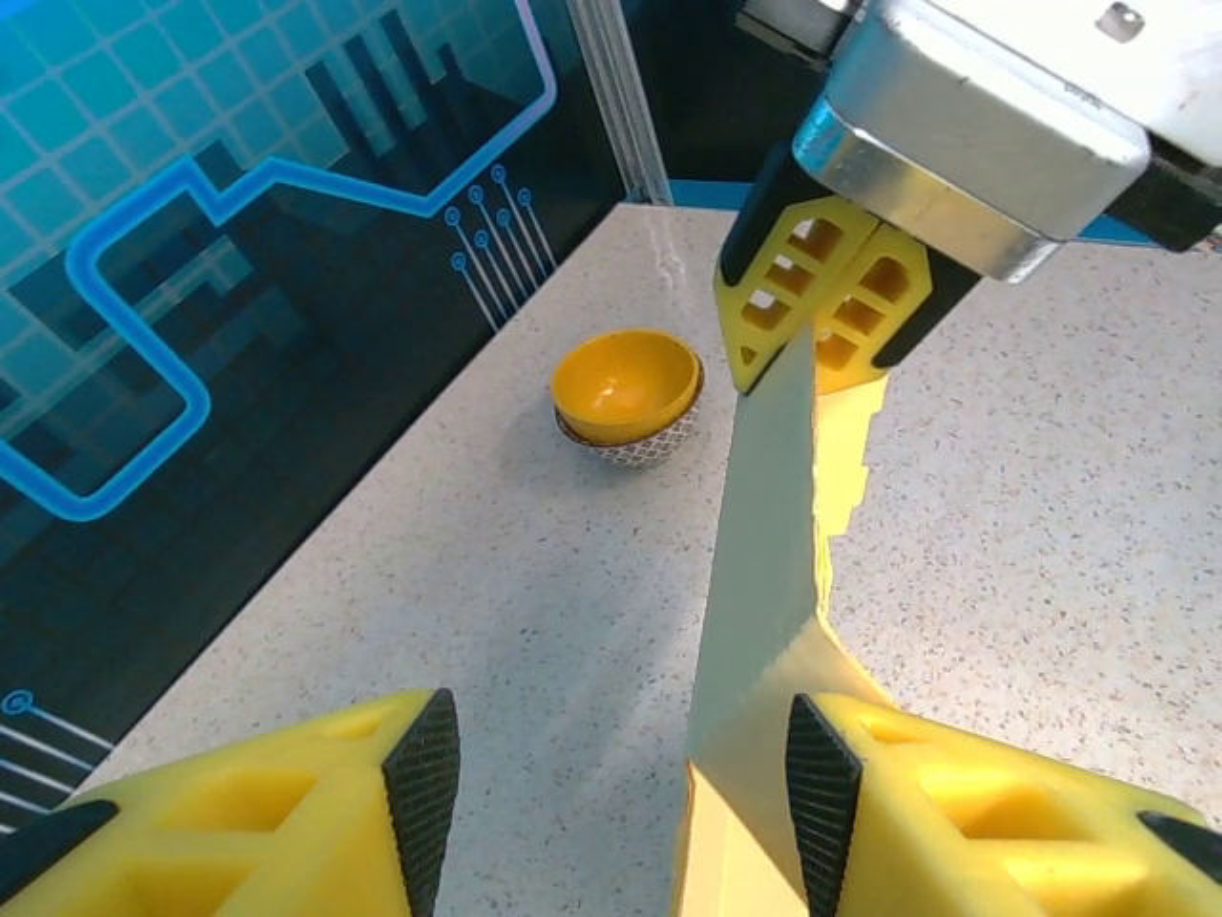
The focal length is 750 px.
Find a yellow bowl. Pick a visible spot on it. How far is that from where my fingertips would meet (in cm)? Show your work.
Where the fingertips would meet: pixel (621, 730), depth ≈ 9.3 cm
Yellow bowl: pixel (625, 383), depth ≈ 60.0 cm
Ahead = object depth - fingertip depth = 60.0 - 9.3 = 50.7 cm
Right of the fingertips ≈ 1.0 cm
Down from the fingertips ≈ -9.4 cm
Straight-line distance = sqrt(ahead^2 + right^2 + down^2) = sqrt(50.7^2 + 1.0^2 + (-9.4)^2) = 51.6 cm
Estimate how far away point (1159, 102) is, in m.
0.093
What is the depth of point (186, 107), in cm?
51.4
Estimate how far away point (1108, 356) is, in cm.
52.8
